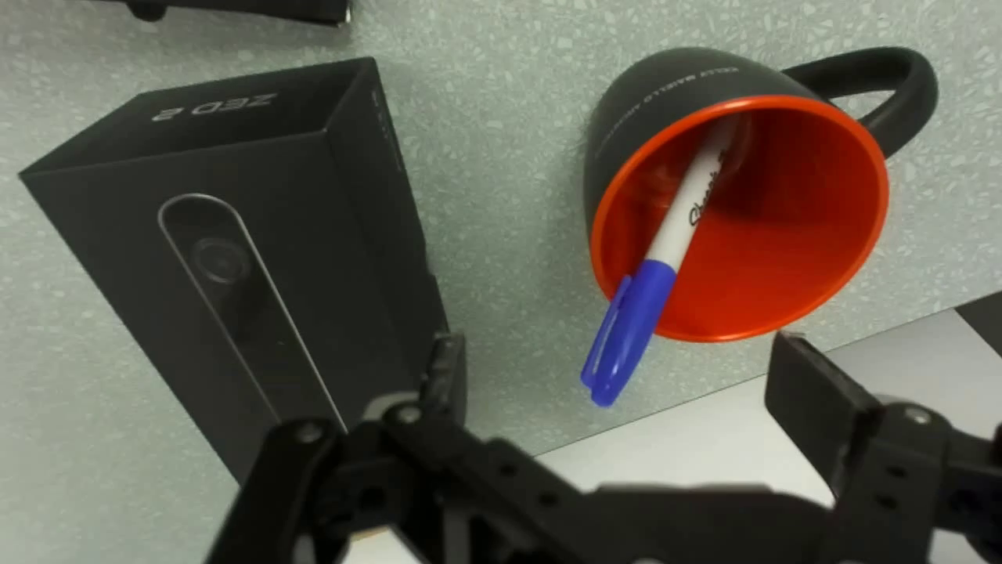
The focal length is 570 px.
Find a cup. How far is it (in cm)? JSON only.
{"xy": [794, 210], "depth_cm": 20.4}
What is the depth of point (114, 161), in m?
0.178
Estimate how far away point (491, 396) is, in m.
0.354
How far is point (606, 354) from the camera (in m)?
0.178
